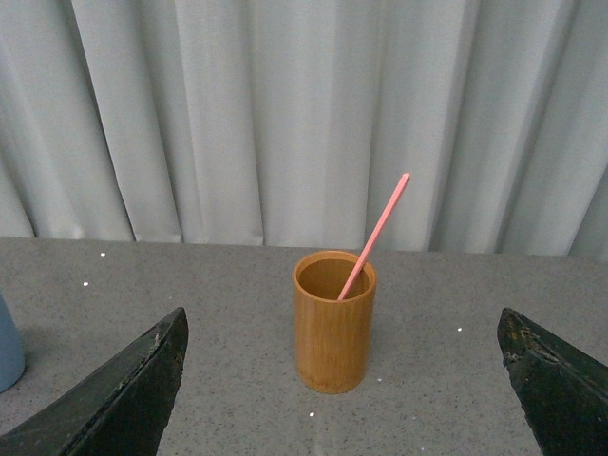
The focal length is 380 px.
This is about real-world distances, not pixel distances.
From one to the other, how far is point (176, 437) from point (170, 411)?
1.057 feet

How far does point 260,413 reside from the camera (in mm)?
379

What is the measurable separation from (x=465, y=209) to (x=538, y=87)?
209mm

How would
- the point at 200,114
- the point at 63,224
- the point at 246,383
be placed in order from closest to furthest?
the point at 246,383 → the point at 200,114 → the point at 63,224

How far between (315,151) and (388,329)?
0.269 metres

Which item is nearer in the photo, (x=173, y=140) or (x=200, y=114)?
(x=200, y=114)

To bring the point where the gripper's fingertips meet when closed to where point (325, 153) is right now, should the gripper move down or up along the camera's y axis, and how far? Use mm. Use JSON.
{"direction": "up", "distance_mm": 138}

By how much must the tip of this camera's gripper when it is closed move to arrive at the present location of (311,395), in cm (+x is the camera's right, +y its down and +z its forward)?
(-0.1, 14.9, 29.6)

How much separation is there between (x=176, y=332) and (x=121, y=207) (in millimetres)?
599

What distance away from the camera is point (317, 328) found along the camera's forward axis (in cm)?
35.3

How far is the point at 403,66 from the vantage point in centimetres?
52.0

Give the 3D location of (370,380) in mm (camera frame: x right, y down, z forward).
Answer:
(73, 162, 412)

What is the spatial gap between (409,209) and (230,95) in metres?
0.324

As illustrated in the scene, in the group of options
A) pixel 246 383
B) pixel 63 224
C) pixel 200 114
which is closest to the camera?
pixel 246 383

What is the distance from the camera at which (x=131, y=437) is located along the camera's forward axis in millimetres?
74

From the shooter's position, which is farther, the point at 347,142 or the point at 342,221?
the point at 342,221

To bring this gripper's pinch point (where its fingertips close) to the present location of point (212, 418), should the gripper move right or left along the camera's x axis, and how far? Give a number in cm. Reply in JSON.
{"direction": "left", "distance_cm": 10.0}

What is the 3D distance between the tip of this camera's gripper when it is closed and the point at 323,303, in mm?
238

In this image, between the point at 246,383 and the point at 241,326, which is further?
the point at 241,326

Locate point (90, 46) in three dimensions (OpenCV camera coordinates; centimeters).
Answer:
(-27.0, -23.6, 47.3)

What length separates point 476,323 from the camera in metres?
0.486

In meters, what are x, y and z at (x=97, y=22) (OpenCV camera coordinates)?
(-0.255, -0.259, 0.461)

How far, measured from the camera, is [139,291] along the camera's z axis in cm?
54.1

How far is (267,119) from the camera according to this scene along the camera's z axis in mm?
558

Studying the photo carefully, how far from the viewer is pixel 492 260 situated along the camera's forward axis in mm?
610

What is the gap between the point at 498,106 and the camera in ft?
1.780

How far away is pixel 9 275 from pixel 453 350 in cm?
64.5
